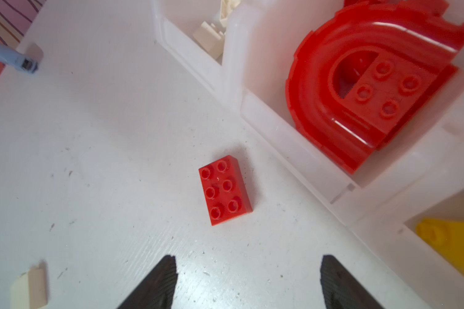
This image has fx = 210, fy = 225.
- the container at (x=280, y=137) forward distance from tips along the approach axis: 72 millimeters
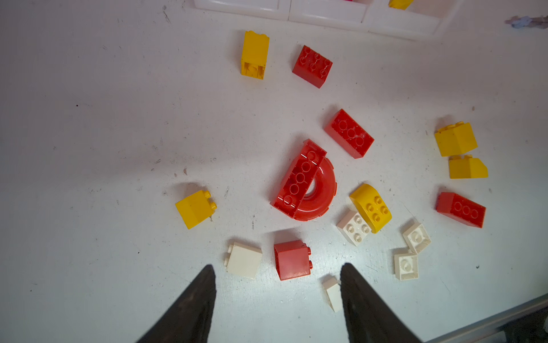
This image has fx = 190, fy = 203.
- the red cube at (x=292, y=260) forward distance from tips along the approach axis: 99 millimeters
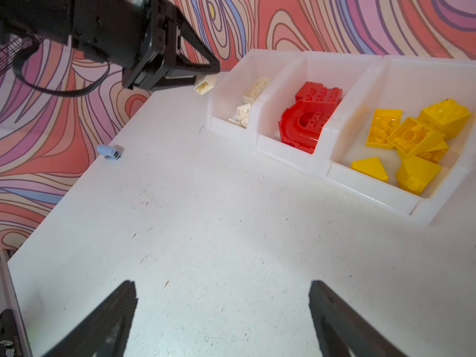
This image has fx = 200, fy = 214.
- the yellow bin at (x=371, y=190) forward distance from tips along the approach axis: 144 millimeters
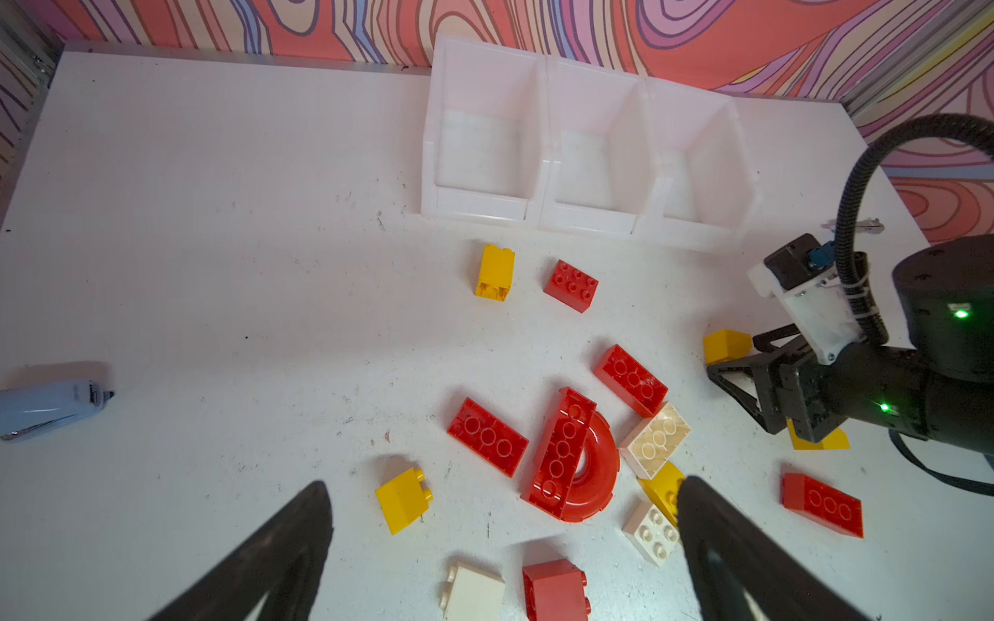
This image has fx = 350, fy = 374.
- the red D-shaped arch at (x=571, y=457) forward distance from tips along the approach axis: 152 millimeters
